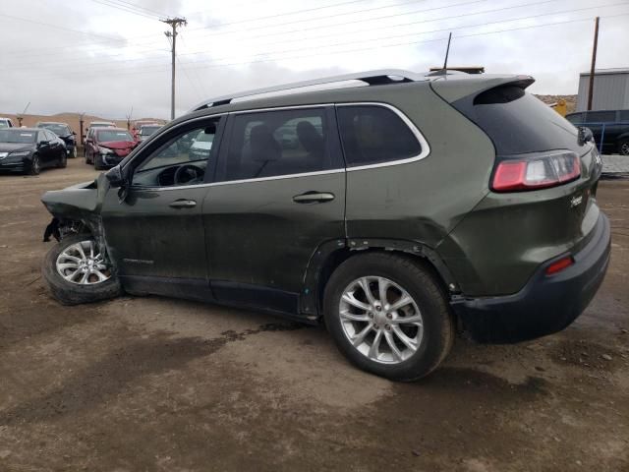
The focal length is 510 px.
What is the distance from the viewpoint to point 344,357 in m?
3.38

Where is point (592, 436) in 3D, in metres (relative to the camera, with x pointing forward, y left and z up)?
(2.54, -1.39, -1.00)

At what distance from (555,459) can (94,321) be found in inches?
137

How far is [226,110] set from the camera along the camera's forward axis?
145 inches

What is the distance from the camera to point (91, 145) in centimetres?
1978

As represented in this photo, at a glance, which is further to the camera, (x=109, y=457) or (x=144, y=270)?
(x=144, y=270)

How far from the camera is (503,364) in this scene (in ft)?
10.9

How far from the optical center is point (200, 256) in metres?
3.78

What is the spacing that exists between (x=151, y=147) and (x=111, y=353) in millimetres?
1618

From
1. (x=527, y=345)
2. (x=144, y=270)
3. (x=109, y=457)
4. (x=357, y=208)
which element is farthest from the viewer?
(x=144, y=270)

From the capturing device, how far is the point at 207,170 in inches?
147

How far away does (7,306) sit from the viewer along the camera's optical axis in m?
4.50

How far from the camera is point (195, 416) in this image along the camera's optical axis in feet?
9.12

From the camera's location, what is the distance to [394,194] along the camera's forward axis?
9.41 feet

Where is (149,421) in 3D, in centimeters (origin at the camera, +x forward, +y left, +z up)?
(274, 89, -100)

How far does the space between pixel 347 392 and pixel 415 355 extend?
0.46 m

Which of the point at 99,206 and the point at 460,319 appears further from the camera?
the point at 99,206

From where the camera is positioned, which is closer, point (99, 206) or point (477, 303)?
point (477, 303)

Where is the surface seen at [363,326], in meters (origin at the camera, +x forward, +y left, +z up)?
(3.19, -0.31, -0.57)

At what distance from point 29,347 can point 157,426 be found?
5.26 ft

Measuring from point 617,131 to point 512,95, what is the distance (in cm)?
1544

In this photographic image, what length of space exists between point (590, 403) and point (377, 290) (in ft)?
4.35

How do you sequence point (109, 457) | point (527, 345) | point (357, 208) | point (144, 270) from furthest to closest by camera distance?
point (144, 270) → point (527, 345) → point (357, 208) → point (109, 457)
